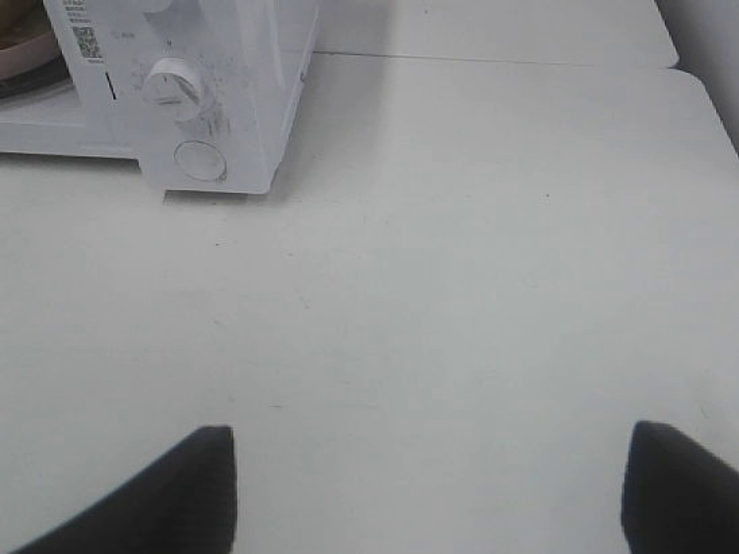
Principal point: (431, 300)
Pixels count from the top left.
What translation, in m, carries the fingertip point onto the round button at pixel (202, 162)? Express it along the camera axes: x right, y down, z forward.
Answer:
(-0.168, -0.131, 0.379)
